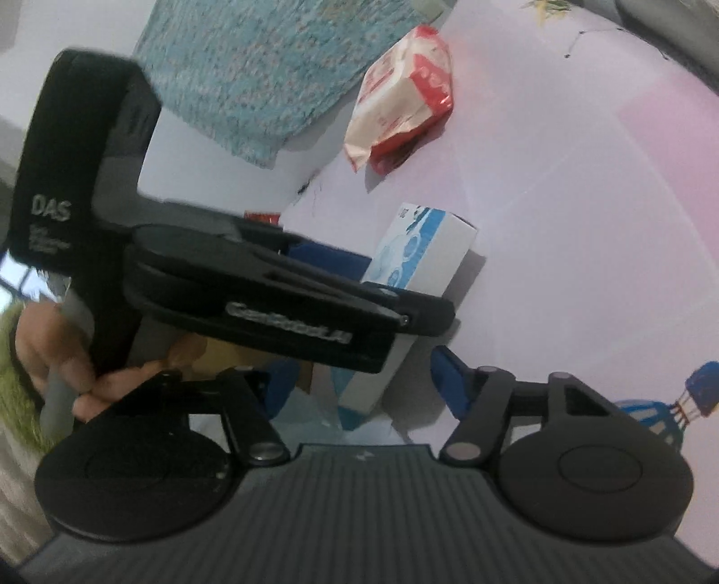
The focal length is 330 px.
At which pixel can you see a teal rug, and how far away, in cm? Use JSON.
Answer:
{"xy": [269, 67], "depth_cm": 124.7}

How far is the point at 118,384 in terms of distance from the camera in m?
0.11

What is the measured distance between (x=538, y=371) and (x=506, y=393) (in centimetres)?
4.6

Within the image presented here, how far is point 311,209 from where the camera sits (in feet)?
1.75

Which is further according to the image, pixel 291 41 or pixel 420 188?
pixel 291 41

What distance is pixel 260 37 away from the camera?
1.14m

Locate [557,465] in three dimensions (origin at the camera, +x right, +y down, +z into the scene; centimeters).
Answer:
(3.5, 3.3, 4.8)

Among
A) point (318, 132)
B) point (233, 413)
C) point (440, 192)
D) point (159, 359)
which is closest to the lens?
point (233, 413)

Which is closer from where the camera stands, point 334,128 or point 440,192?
point 440,192

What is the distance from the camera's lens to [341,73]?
1264mm

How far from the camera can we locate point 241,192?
1785mm

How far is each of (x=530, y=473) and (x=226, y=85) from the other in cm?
175.6

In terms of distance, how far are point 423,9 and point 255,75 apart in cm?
80.3

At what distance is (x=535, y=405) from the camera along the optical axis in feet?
0.25

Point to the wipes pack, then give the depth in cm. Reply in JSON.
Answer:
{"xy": [404, 95], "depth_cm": 26.3}

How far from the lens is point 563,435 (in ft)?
0.18

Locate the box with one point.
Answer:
[423,252]

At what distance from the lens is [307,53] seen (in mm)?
1199

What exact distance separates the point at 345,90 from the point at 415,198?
4.418 ft

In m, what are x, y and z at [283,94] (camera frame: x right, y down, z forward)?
(-0.384, -0.885, 1.347)
